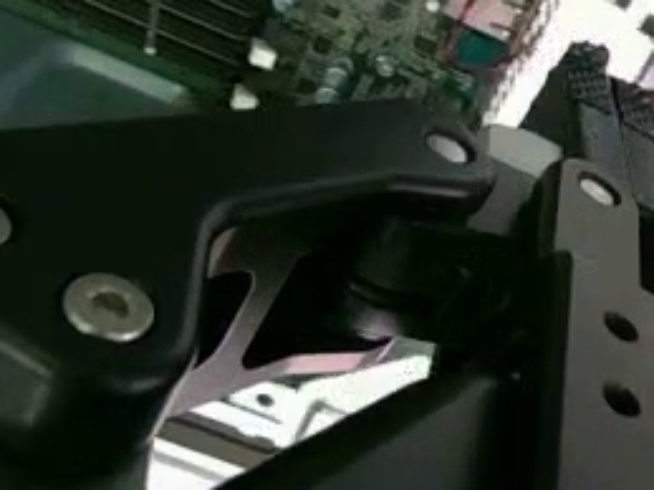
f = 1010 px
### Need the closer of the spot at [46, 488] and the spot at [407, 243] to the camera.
The spot at [46, 488]

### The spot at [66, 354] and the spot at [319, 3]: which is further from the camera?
The spot at [319, 3]

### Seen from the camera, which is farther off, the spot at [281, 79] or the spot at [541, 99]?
The spot at [281, 79]

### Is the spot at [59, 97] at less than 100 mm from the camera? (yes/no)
No

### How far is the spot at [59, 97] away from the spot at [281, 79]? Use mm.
76 mm

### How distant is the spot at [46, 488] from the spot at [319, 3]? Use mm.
302 mm

